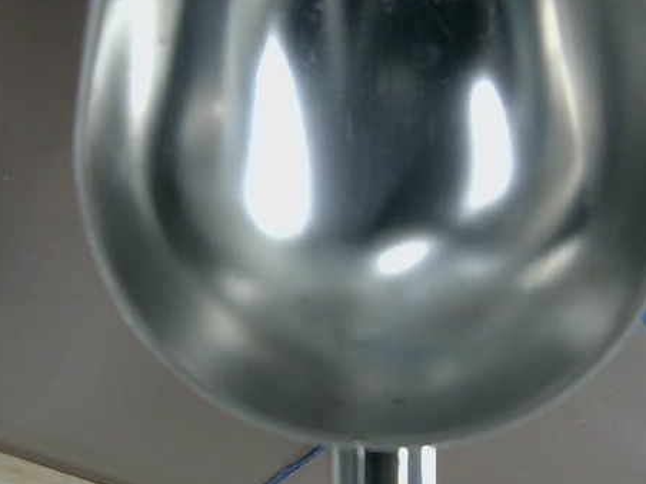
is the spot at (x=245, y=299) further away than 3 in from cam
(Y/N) Y
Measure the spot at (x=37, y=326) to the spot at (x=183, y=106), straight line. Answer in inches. 10.6
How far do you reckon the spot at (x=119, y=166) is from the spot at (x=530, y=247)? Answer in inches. 3.8
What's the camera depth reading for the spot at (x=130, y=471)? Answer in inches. 18.2
